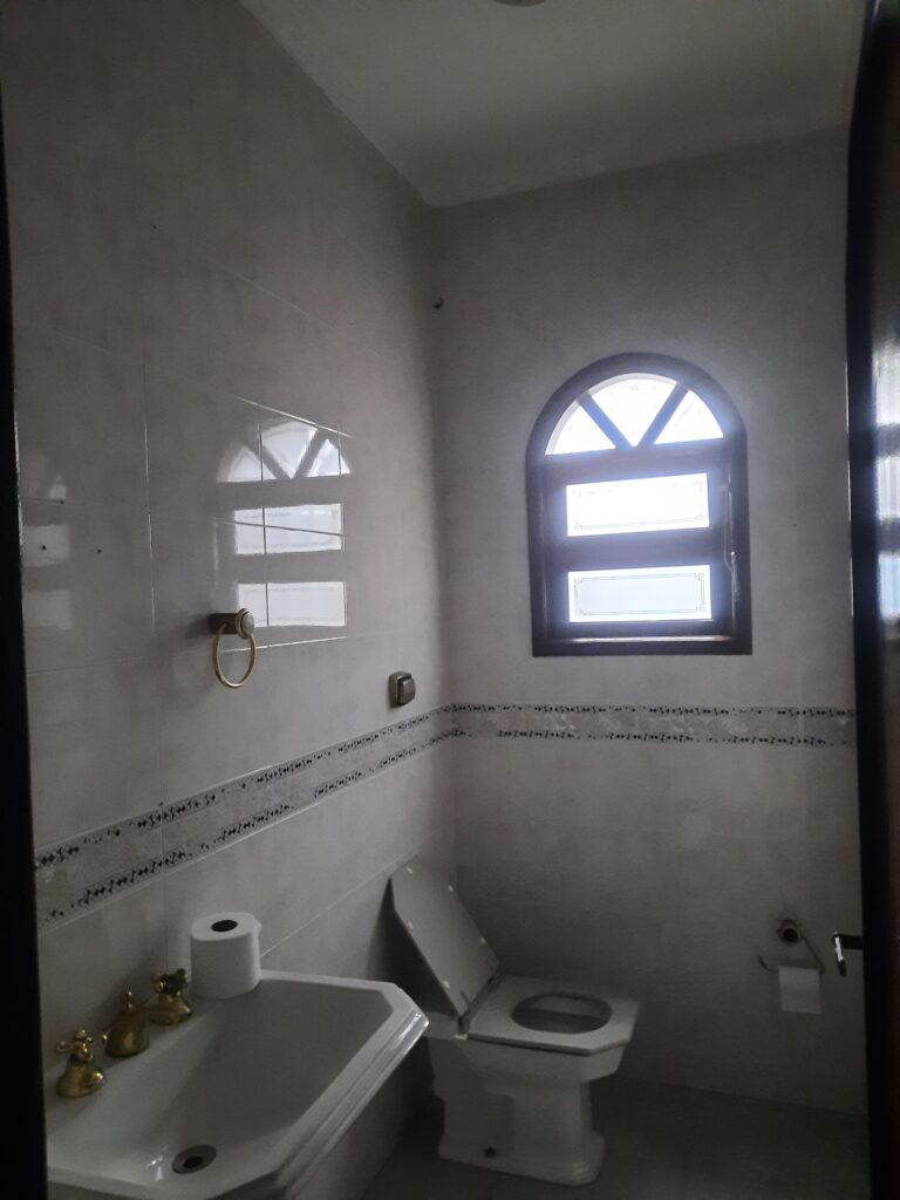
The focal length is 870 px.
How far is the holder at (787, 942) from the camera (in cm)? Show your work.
Opposite edges: (757, 959), (822, 959)
Real size ≈ 18.2 cm
Apparent size = 822 − 757 = 65 px
Depth = focal length × real size / apparent size = 870 × 18.2 / 65 = 243.6 cm
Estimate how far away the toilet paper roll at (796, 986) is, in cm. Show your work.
Opposite edges: (799, 966), (800, 1015)
Real size ≈ 13.4 cm
Apparent size = √((800 − 799)² + (1015 − 966)²) = 49 px
Depth = focal length × real size / apparent size = 870 × 13.4 / 49 = 237.9 cm
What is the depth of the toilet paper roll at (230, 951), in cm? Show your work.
Opposite edges: (224, 913), (224, 1000)
Real size ≈ 15.2 cm
Apparent size = 1000 − 913 = 87 px
Depth = focal length × real size / apparent size = 870 × 15.2 / 87 = 152.0 cm
